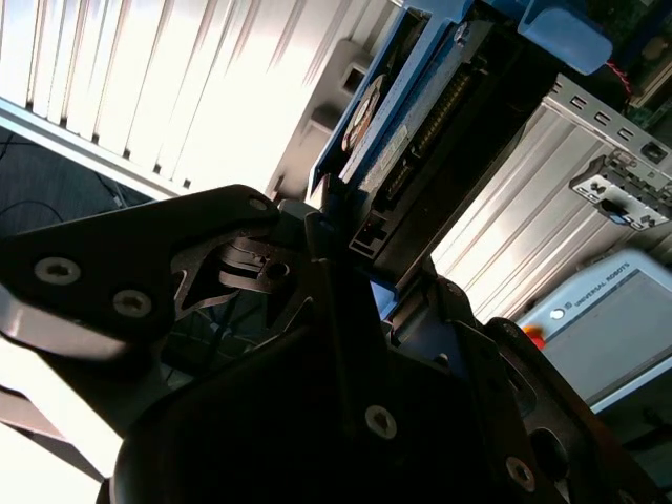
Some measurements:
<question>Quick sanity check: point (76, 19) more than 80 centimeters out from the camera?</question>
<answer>no</answer>
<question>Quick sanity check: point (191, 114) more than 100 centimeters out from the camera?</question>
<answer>no</answer>
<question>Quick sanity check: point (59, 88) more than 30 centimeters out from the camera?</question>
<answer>yes</answer>
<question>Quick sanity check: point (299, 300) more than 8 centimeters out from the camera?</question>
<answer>yes</answer>
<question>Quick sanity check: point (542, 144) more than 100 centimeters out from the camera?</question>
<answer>no</answer>
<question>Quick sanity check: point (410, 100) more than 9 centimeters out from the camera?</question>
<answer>yes</answer>
